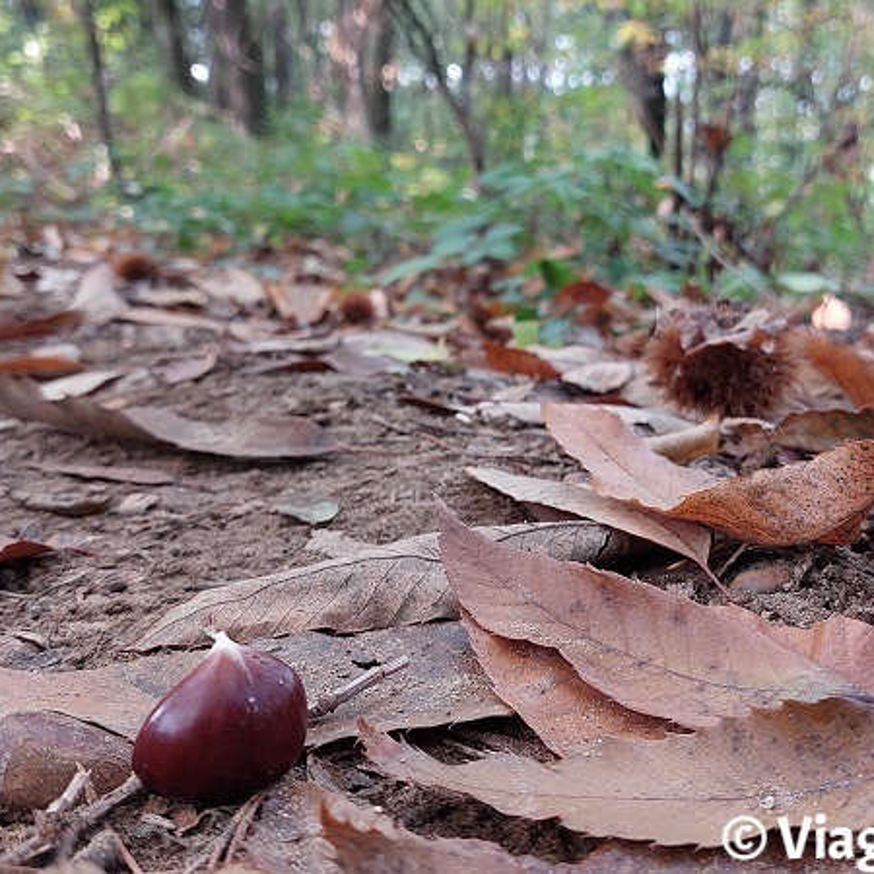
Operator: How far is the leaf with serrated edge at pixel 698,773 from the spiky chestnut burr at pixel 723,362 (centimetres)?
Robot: 19.4 centimetres.
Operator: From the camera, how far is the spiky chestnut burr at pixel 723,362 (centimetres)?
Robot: 39.6 centimetres.
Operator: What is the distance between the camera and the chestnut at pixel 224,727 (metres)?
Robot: 0.231 metres.
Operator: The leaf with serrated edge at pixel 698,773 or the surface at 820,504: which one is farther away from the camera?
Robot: The surface at 820,504.
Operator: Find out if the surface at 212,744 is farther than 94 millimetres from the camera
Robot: Yes.
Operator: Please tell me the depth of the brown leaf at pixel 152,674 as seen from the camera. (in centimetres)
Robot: 27.7 centimetres.
